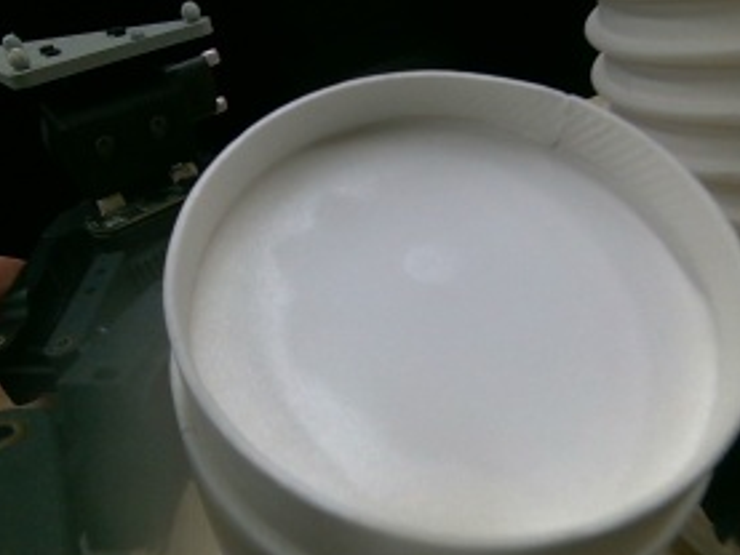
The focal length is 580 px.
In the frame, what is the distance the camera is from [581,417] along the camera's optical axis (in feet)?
0.23

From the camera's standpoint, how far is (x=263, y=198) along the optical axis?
87 millimetres

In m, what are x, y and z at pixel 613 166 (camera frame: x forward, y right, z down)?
(0.090, 0.038, -0.017)

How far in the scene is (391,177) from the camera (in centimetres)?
9.2

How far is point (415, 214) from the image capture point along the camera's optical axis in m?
0.09

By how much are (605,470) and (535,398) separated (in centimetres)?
1.1

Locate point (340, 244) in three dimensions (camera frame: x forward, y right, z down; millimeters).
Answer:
(85, -4, -5)

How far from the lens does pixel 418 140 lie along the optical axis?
0.314 ft

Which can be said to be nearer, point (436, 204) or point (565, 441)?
point (565, 441)

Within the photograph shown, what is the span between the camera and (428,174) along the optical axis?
3.64 inches

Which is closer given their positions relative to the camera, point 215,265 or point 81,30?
point 215,265

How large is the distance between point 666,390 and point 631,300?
1.4cm

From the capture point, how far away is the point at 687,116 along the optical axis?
11.3cm

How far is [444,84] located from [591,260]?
0.04 meters

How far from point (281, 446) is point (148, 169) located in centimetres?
16.0

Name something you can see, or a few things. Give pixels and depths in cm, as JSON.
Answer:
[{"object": "cup", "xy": [458, 310], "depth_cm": 8.0}]

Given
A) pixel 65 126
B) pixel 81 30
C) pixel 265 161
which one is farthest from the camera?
pixel 81 30

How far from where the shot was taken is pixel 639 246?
0.09 meters
